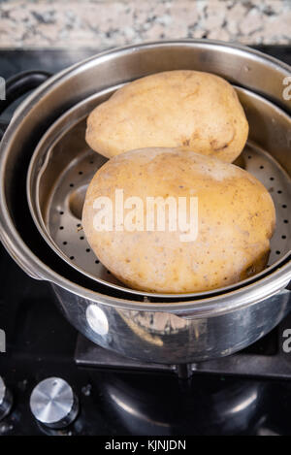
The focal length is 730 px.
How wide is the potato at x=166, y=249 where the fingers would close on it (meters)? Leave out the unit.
0.103
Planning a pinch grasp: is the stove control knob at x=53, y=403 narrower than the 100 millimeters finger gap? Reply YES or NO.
YES
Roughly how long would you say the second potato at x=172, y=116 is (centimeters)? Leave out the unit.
12.5
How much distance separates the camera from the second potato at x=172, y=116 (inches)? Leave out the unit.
23.0
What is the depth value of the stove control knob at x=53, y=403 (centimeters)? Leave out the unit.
60.0
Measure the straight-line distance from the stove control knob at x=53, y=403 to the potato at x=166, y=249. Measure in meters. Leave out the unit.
0.171
